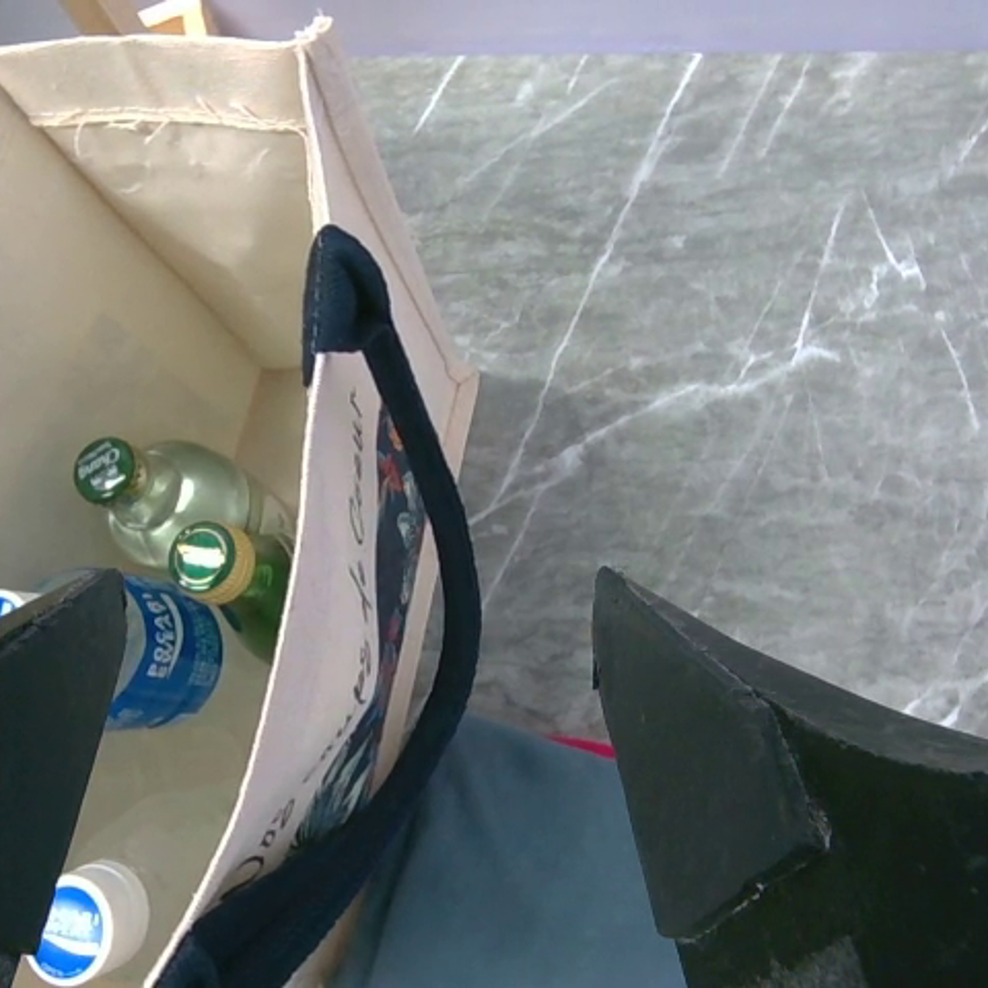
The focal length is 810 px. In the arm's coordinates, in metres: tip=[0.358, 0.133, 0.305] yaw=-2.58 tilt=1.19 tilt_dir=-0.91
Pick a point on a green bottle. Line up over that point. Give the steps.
Green bottle: pixel (227, 567)
Spot straight below the gripper: (512, 688)
Gap right in the image ≈ -0.075 m
Gap up in the image ≈ 0.029 m
Image right, in the arm's axes = (cos(yaw), sin(yaw)) = (cos(-2.58), sin(-2.58)) = (-0.846, -0.533)
Image up, in the arm's axes = (-sin(yaw), cos(yaw)) = (0.533, -0.846)
Move = gap right * image right + gap up * image up = -0.075 * (-0.846, -0.533) + 0.029 * (0.533, -0.846) = (0.079, 0.015) m
Goal = tip + move = (0.358, 0.133) + (0.079, 0.015) = (0.437, 0.148) m
Distance to move = sqrt(0.079^2 + 0.015^2) = 0.080 m
Lined up before moving (within 0.02 m)? 0.080 >= 0.02, so no
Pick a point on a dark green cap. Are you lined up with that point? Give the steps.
Dark green cap: pixel (108, 462)
Spot straight below the gripper: (512, 688)
Gap right in the image ≈ -0.137 m
Gap up in the image ≈ 0.078 m
Image right, in the arm's axes = (cos(yaw), sin(yaw)) = (cos(-2.58), sin(-2.58)) = (-0.846, -0.533)
Image up, in the arm's axes = (-sin(yaw), cos(yaw)) = (0.533, -0.846)
Move = gap right * image right + gap up * image up = -0.137 * (-0.846, -0.533) + 0.078 * (0.533, -0.846) = (0.157, 0.007) m
Goal = tip + move = (0.358, 0.133) + (0.157, 0.007) = (0.515, 0.140) m
Distance to move = sqrt(0.157^2 + 0.007^2) = 0.157 m
Lined up (within 0.02 m)? 0.157 >= 0.02, so no
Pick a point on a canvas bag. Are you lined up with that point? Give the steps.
Canvas bag: pixel (145, 184)
Spot straight below the gripper: (512, 688)
Gap right in the image ≈ -0.112 m
Gap up in the image ≈ 0.178 m
Image right, in the arm's axes = (cos(yaw), sin(yaw)) = (cos(-2.58), sin(-2.58)) = (-0.846, -0.533)
Image up, in the arm's axes = (-sin(yaw), cos(yaw)) = (0.533, -0.846)
Move = gap right * image right + gap up * image up = -0.112 * (-0.846, -0.533) + 0.178 * (0.533, -0.846) = (0.190, -0.091) m
Goal = tip + move = (0.358, 0.133) + (0.190, -0.091) = (0.548, 0.042) m
Distance to move = sqrt(0.190^2 + (-0.091)^2) = 0.211 m
Lined up (within 0.02 m)? 0.211 >= 0.02, so no
